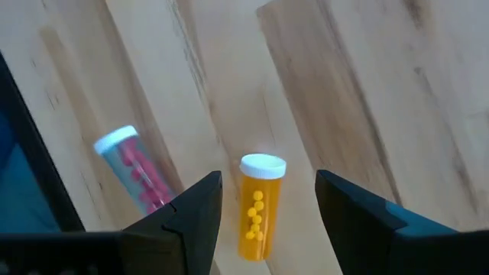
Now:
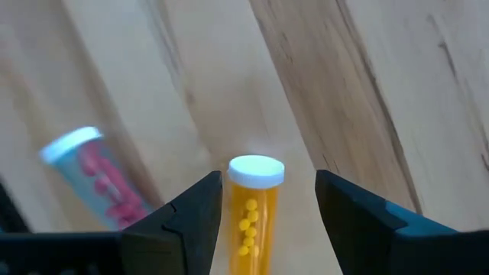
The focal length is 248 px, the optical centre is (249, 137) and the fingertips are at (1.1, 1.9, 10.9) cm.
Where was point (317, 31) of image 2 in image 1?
[317, 58]
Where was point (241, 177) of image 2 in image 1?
[250, 171]
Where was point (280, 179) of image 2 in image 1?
[283, 173]
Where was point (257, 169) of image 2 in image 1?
[263, 163]
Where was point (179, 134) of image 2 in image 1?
[201, 135]
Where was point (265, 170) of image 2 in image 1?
[270, 165]
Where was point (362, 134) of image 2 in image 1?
[352, 141]
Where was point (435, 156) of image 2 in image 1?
[414, 162]
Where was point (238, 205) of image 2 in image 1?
[247, 195]
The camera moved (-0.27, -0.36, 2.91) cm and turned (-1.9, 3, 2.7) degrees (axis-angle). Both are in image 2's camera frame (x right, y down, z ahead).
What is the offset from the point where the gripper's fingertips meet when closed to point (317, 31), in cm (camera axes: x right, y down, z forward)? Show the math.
Match in image 1: (317, 58)
Lens distortion: small
Corrected for the turn = (317, 58) rotated by (1.9, -3, -2.7) degrees = (300, 47)
Shift in x = 300 - 317 = -17 px
Pixels from centre = 300 - 249 = 51 px
Depth = (focal length * move right - pixels from centre * move ahead) / shift = (248 * (-0.27) - 51 * 2.91) / (-17) = (-66.96 - 148.41) / (-17) = -215.37 / (-17) = 12.7 cm
Right of the camera = (x - centre x) * depth / focal length = (317 - 249) * 12.7 / 248 = 3.5 cm
Down from the camera = (y - centre y) * depth / focal length = (31 - 137) * 12.7 / 248 = -5.4 cm
From the fingertips = (right, down, depth) - fingertips = (3.5, -5.4, 12.7) - (1.1, 1.9, 10.9) = (2.4, -7.3, 1.8) cm
Is that point where the fingertips would close? no
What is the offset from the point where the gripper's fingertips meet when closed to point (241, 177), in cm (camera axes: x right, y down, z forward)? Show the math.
Match in image 1: (250, 171)
Lens distortion: small
Corrected for the turn = (250, 171) rotated by (1.9, -3, -2.7) degrees = (238, 163)
Shift in y = 163 - 177 = -14 px
Pixels from centre = 163 - 137 = 26 px
Depth = (focal length * move down - pixels from centre * move ahead) / shift = (248 * (-0.36) - 26 * 2.91) / (-14) = (-89.28 - 75.66) / (-14) = -164.94 / (-14) = 11.8 cm
Right of the camera = (x - centre x) * depth / focal length = (241 - 249) * 11.8 / 248 = -0.4 cm
Down from the camera = (y - centre y) * depth / focal length = (177 - 137) * 11.8 / 248 = 1.9 cm
From the fingertips = (right, down, depth) - fingertips = (-0.4, 1.9, 11.8) - (1.1, 1.9, 10.9) = (-1.5, 0.0, 0.9) cm
Is that point where the fingertips would close? maybe
